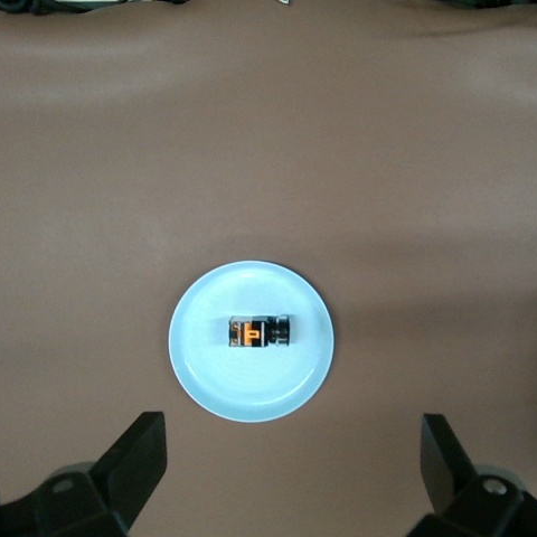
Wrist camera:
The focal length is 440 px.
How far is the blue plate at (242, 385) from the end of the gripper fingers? 36.0 centimetres
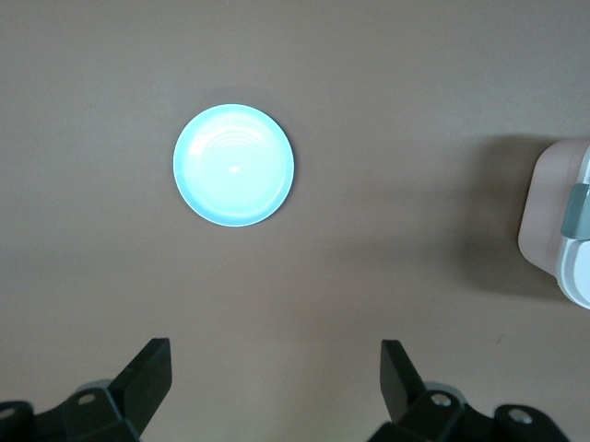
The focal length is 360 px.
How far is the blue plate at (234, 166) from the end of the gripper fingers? 42.9 centimetres
